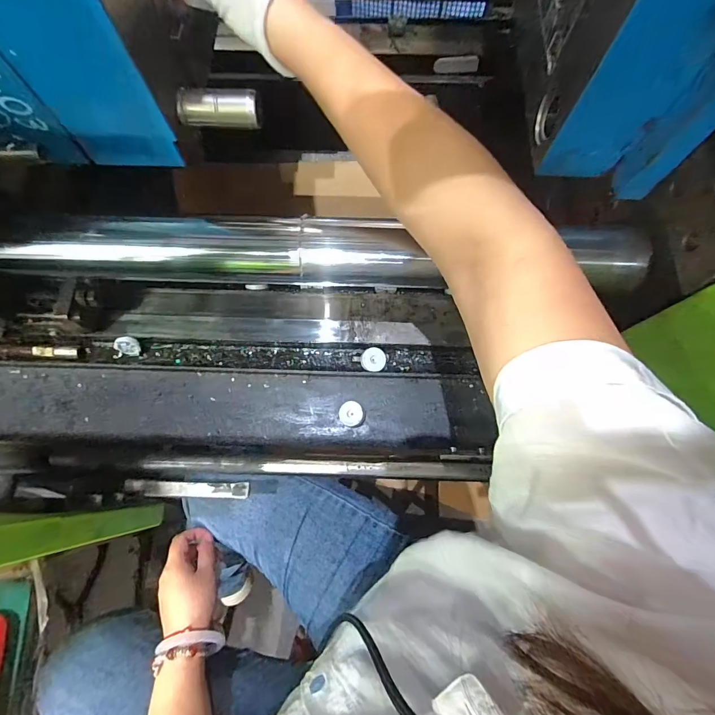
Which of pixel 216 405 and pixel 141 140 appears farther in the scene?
pixel 216 405

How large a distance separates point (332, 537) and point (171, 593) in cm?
19.0

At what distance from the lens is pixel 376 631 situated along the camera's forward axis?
0.867ft

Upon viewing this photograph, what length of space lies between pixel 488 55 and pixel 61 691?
104.5 centimetres

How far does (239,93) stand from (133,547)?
735mm

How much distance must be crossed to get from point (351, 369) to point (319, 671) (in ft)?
0.96

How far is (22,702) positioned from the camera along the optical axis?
0.43 metres

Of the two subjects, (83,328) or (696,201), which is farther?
(83,328)

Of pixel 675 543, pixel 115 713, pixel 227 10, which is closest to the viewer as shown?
pixel 675 543

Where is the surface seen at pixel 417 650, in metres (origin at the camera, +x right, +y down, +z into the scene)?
(0.036, 0.177, 0.229)

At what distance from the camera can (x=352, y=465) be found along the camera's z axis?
37.1 cm

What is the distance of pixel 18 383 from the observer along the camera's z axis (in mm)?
476

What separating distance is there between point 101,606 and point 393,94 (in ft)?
2.88

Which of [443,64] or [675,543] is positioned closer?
[675,543]

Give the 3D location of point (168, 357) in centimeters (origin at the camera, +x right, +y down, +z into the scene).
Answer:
(-24.1, 0.0, 48.2)

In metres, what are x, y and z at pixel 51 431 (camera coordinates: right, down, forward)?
(-0.369, 0.089, 0.458)

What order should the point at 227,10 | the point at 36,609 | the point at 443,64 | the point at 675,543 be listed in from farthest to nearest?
the point at 443,64
the point at 36,609
the point at 227,10
the point at 675,543

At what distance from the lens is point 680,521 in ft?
0.48

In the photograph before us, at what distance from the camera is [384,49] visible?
0.64 meters

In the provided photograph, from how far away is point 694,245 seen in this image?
30.8cm

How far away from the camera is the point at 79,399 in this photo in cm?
46.9

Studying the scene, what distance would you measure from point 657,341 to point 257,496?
46.1 cm

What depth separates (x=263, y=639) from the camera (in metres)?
1.08
